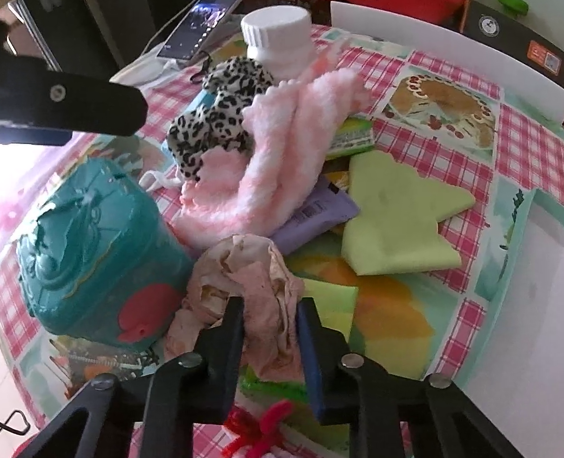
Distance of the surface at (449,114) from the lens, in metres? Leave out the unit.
0.238
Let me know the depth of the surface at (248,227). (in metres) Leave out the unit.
0.151
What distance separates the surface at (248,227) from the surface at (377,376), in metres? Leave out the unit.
0.101
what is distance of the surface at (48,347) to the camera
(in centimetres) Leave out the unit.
15.9
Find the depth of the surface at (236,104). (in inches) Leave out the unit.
6.5
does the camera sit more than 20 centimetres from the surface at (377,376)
No
